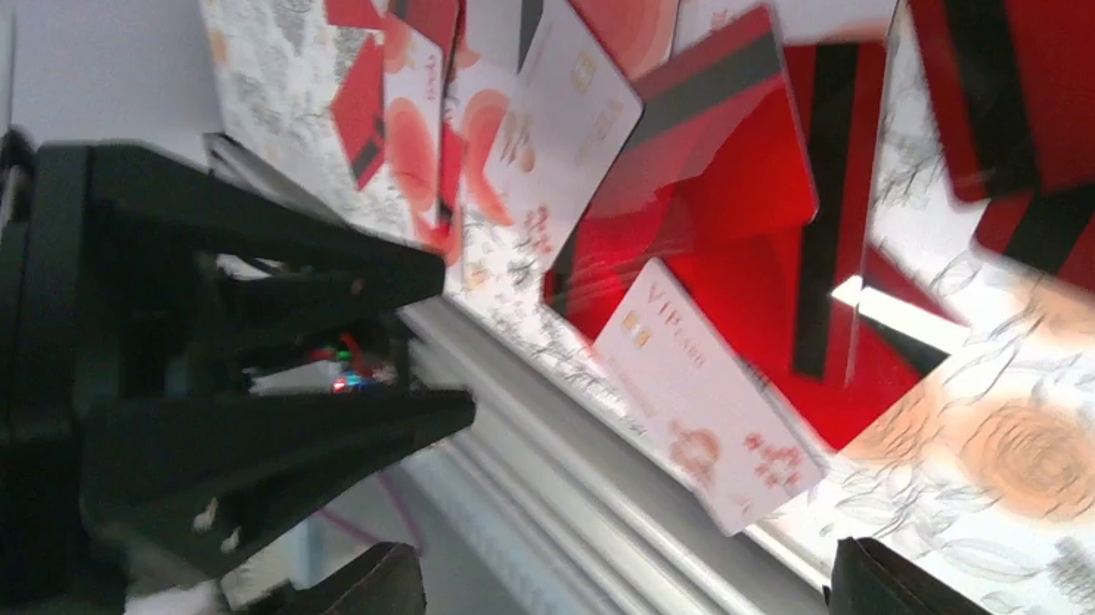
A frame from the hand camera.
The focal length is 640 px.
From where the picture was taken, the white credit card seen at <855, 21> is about 14.0 centimeters away.
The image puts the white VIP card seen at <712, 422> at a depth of 21.1 centimeters.
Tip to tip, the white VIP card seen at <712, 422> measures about 8.6 centimeters.
